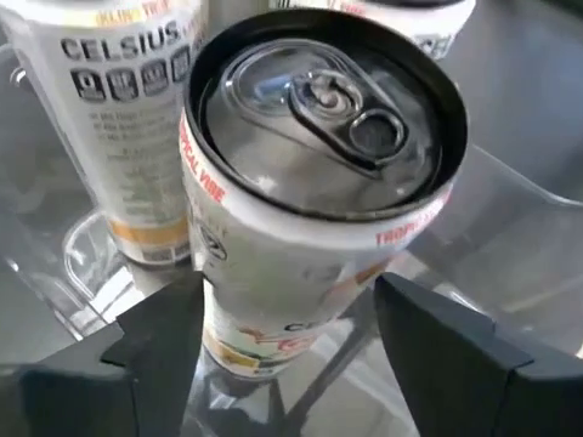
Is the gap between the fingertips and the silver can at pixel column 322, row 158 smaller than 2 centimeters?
No
